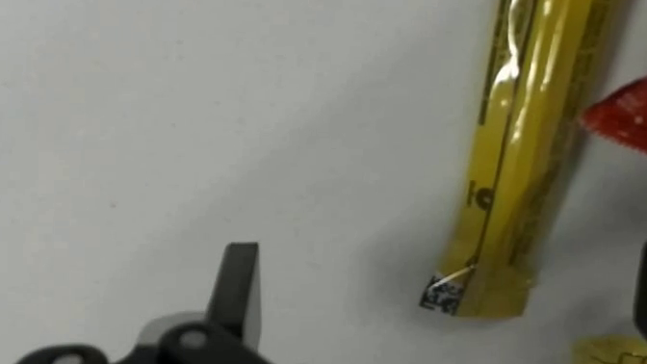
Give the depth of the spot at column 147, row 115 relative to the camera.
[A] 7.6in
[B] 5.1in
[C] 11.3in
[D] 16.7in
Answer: A
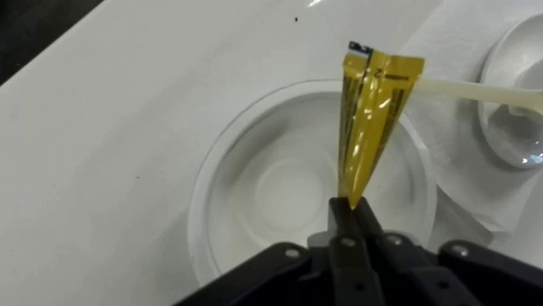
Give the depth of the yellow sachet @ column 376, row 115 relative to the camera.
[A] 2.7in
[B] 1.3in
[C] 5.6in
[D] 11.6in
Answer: C
